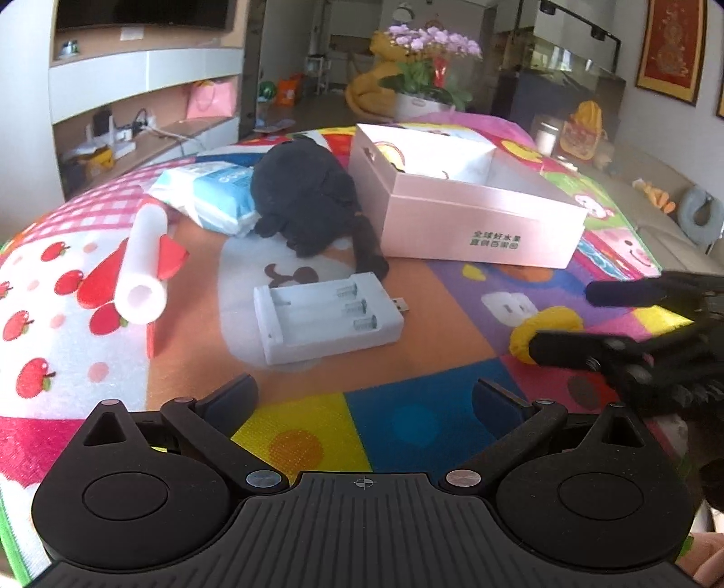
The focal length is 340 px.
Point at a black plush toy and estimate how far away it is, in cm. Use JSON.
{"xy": [308, 204], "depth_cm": 21.7}
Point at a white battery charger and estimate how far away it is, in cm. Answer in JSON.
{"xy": [328, 324], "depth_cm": 18.1}
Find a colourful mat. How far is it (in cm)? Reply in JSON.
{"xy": [407, 425], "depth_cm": 15.1}
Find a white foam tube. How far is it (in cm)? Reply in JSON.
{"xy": [145, 272], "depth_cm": 14.0}
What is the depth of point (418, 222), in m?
0.24
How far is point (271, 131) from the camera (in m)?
2.38
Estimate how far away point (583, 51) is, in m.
1.95
